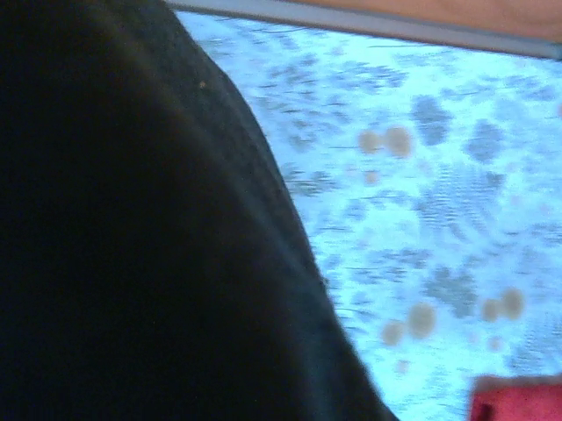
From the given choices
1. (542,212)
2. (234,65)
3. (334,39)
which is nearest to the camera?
(234,65)

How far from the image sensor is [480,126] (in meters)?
0.428

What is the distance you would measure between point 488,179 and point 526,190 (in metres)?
0.071

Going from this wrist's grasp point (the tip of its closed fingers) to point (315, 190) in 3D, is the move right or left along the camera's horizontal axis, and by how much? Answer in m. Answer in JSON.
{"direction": "right", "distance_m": 0.032}

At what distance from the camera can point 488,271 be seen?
409 mm

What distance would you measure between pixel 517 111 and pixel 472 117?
0.287ft

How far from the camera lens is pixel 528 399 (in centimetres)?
39.0

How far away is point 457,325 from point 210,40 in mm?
396

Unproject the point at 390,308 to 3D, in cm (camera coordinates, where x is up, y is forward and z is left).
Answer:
(-10.2, 35.3, -11.3)

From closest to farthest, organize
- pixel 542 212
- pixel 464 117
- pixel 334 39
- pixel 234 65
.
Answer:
pixel 234 65, pixel 334 39, pixel 464 117, pixel 542 212

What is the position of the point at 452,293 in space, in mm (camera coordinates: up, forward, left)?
(-95, 386, -194)

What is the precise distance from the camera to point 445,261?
38.6 centimetres

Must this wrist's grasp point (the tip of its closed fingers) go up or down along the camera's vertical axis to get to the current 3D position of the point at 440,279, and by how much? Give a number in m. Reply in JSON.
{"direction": "down", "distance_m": 0.045}

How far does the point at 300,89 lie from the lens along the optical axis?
0.339 metres

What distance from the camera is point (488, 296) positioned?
406mm

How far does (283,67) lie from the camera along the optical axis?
0.333 metres

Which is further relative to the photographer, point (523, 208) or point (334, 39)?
point (523, 208)

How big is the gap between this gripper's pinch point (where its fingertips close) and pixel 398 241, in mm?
296

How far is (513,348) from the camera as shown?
0.413 meters

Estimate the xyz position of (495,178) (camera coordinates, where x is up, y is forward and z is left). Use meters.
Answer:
(0.040, 0.429, -0.271)

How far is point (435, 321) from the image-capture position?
1.224ft

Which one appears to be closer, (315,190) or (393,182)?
(315,190)

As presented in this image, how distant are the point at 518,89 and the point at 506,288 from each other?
27.0 cm

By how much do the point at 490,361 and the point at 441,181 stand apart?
22.0cm

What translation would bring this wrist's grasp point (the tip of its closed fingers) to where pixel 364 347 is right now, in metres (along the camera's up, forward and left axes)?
(-0.104, 0.242, -0.081)
